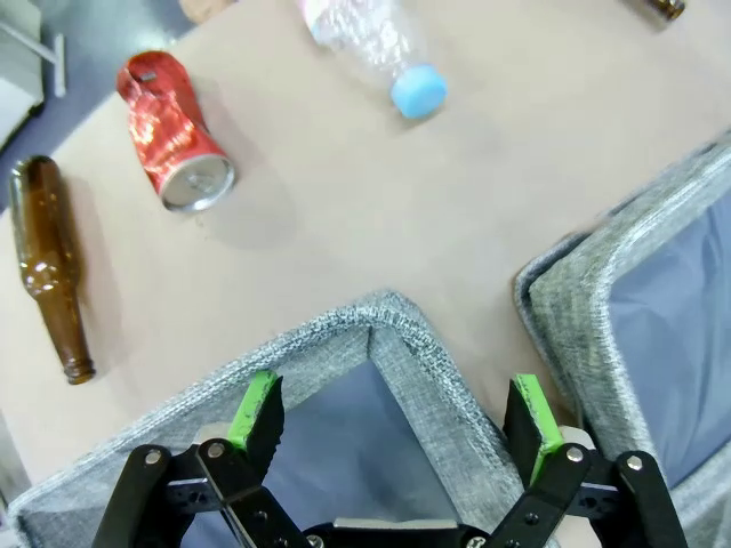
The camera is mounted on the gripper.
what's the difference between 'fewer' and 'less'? 'fewer' is usually for things you can count, while 'less' is for things you can't, like water.
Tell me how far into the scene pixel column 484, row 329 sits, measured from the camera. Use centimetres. 24.1 cm, roughly.
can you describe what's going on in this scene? A black gripper with green pads is held above a grey fabric bin, with another similar bin to the right. On the beige surface beyond them are a dented red can, a brown bottle and a clear plastic bottle with a blue cap. Part of another dark bottle pokes in at the top right corner.
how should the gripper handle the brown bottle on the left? gently, around the middle, without squeezing hard
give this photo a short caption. A robot gripper hovers over fabric bins beside a table of empty drink containers.
